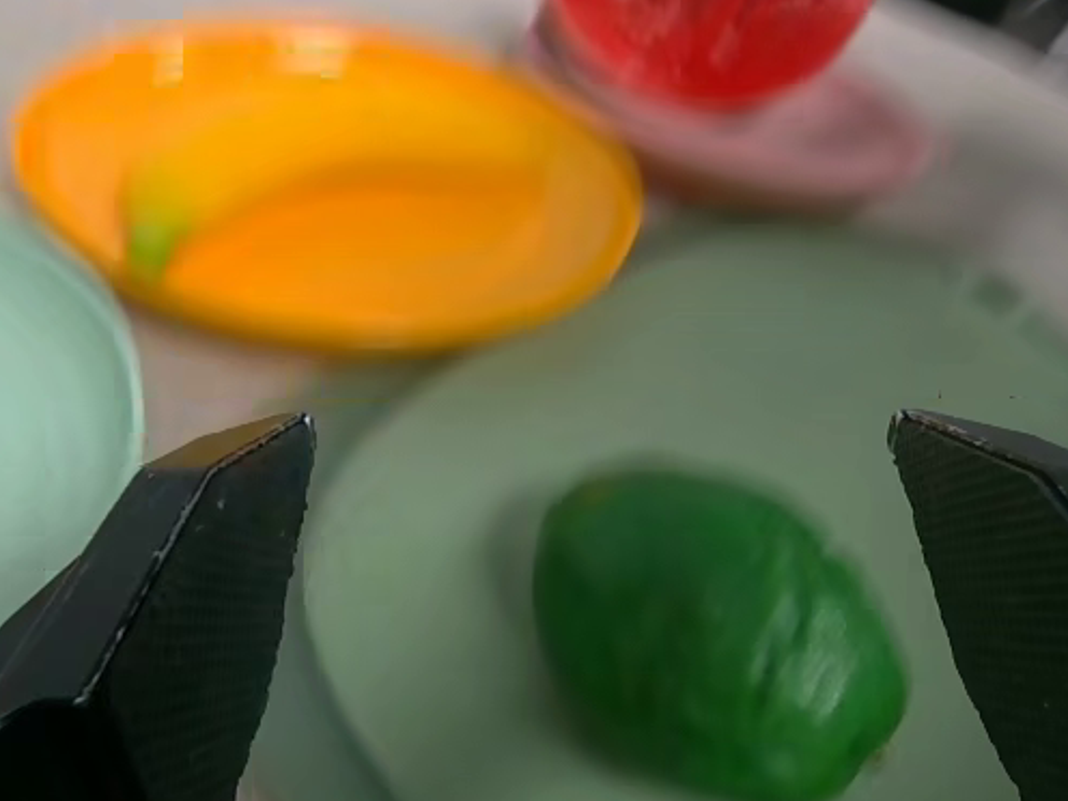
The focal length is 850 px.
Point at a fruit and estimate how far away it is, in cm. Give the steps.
Position in the image: (715, 631)
Edge pixels: (680, 785), (755, 488)
Size in pixels = √((755 - 680)² + (785 - 488)²) = 306 px
Real size ≈ 5.3 cm
Depth = focal length × real size / size in pixels = 850 × 5.3 / 306 = 14.7 cm
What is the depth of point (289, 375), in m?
0.214
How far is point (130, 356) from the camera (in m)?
0.192
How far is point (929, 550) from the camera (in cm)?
9.4
